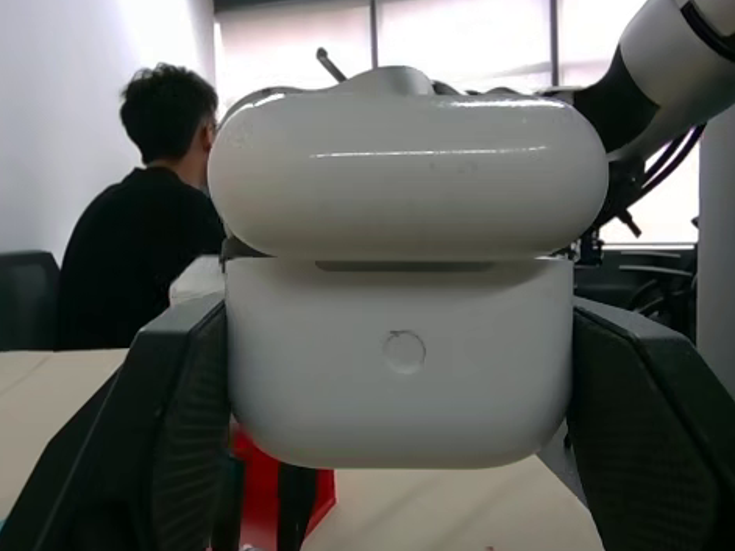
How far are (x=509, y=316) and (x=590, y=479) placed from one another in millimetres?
26

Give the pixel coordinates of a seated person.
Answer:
(150,234)

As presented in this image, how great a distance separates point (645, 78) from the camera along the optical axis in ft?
1.107

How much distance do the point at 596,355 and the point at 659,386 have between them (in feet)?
0.053

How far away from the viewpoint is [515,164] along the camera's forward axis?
7.6 cm

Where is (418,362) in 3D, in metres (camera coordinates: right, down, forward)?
(0.007, 0.012, 0.085)

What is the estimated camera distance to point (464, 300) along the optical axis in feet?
0.278

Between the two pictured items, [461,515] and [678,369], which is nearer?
[678,369]

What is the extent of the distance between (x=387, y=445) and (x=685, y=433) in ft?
0.125

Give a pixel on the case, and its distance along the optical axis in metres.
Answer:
[400, 351], 0.085 metres

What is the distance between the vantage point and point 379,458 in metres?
0.087

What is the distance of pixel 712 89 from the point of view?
32.4 centimetres

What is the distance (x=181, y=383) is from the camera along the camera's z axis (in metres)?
0.071

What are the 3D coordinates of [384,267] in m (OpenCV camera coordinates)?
(0.002, -0.001, 0.086)

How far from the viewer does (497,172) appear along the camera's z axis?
7.6 centimetres

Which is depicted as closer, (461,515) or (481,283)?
(481,283)

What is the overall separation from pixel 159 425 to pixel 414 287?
0.124 feet

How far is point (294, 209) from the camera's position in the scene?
3.05 inches
